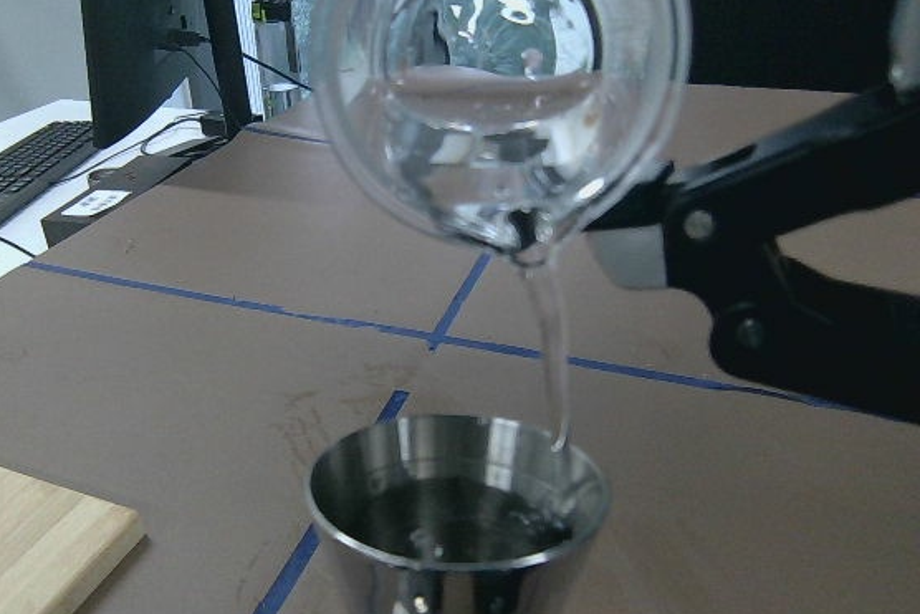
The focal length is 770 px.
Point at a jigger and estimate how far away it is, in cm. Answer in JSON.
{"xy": [459, 525], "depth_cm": 12.4}
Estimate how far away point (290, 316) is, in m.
0.608
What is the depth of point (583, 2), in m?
0.118
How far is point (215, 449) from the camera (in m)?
0.474
